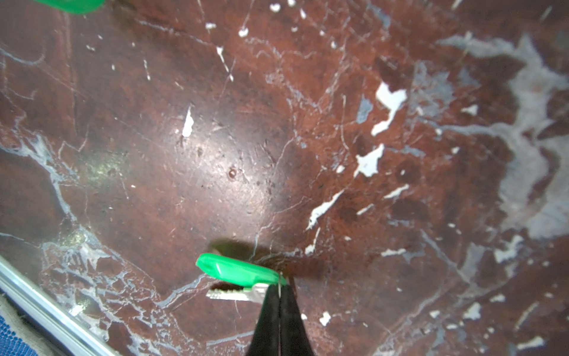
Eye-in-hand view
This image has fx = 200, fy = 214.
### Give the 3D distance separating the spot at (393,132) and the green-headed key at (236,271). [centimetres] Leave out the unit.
9.4

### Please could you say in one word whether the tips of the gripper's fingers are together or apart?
Together

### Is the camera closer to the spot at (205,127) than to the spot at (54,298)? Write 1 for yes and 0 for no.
1

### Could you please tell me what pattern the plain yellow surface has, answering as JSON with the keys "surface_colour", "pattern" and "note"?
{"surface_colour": "reddish-brown", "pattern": "marbled, with white and grey patches and veins", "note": "The surface is not plain yellow."}

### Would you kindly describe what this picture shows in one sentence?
A dark gripper reaches towards a key with a green head on a reddish-brown marbled surface, with another green item partly in view at the top left and a metallic edge at the lower left.

